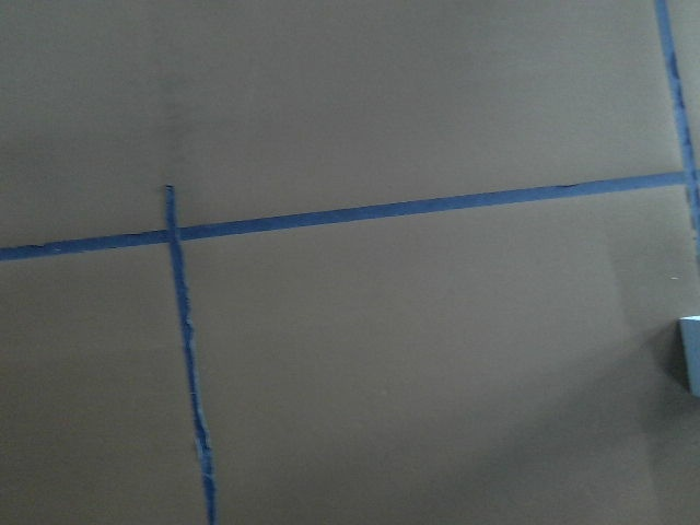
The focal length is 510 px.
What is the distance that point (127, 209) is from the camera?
1.243ft

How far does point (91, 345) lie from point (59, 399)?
46 millimetres

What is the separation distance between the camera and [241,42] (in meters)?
0.383

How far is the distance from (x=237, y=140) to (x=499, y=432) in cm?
29.5

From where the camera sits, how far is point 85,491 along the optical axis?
14.73 inches

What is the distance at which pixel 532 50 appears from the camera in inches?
15.33

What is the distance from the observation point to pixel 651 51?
0.392 meters

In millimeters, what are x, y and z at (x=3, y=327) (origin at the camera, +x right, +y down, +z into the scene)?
(-256, 46, 375)

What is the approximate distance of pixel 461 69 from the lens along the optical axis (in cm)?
38.8

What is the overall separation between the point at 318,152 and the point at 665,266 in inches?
10.99

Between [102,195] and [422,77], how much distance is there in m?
0.256

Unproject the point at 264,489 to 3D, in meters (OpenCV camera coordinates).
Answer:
(-0.064, 0.166, 0.378)

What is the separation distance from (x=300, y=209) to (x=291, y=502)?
0.219 m

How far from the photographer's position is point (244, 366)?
37.9 cm

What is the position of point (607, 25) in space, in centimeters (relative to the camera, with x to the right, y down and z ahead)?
(19.9, -18.5, 39.1)

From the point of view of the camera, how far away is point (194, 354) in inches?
14.87

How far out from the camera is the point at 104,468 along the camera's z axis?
1.229 feet

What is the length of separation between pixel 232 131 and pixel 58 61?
14.0 centimetres
